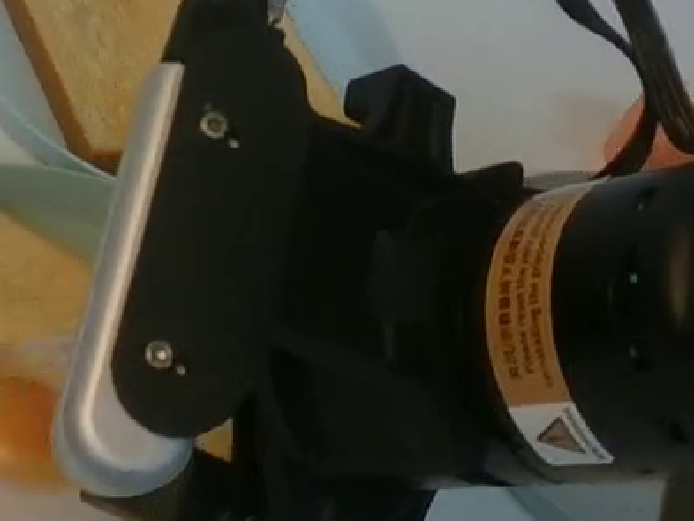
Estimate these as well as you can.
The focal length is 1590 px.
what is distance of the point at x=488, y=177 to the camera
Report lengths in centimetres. about 35.7 centimetres
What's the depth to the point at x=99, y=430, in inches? about 10.4 inches
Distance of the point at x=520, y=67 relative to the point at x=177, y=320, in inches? about 18.4 inches
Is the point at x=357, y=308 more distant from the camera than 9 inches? yes
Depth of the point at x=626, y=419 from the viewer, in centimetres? about 28.3 centimetres
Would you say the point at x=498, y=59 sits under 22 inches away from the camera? no
